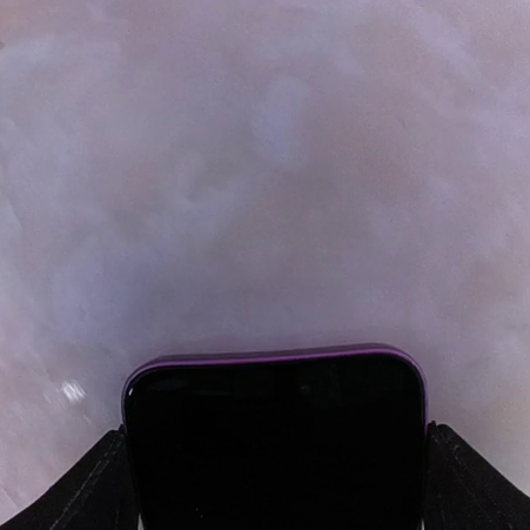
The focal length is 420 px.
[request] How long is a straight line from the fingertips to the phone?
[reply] 0.6 cm
